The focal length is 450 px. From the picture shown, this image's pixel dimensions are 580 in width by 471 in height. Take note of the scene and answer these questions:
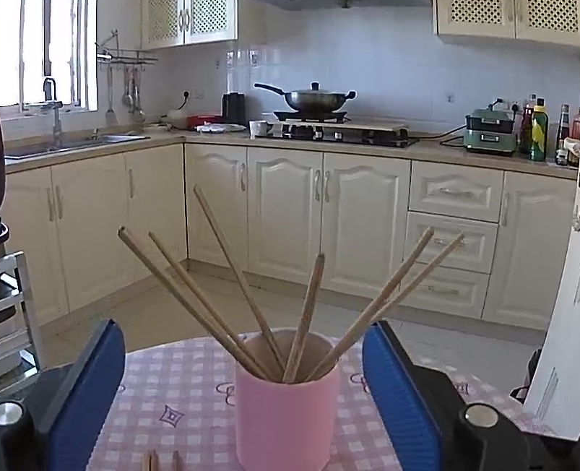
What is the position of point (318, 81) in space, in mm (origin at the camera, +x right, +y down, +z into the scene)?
(170, -862, 2420)

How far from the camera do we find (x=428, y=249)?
1868mm

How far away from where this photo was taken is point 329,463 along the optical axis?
347mm

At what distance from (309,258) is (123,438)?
1.822m

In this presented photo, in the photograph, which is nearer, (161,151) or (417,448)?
(417,448)

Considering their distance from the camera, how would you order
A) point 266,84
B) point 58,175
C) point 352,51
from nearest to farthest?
1. point 58,175
2. point 352,51
3. point 266,84

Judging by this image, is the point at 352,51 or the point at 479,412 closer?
the point at 479,412

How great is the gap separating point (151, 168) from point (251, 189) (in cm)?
50.9

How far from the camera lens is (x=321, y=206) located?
2046mm

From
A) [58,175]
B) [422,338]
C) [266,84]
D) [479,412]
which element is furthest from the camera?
[266,84]

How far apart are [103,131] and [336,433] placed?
2.478m

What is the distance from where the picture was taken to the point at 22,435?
6.6 centimetres

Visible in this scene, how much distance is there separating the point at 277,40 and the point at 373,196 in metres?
1.202

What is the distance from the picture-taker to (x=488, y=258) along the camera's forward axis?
1755mm

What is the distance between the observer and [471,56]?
2.014 meters

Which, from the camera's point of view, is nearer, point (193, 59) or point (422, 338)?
point (422, 338)

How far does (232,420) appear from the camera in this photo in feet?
1.307

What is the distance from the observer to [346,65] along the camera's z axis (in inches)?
91.59

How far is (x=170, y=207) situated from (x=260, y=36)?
1148 millimetres

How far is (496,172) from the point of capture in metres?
1.645

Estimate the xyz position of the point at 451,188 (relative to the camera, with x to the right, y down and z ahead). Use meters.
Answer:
(0.670, -0.184, 1.752)

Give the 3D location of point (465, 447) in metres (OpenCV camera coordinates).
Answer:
(0.035, 0.041, 0.075)

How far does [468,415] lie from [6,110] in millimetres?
2458
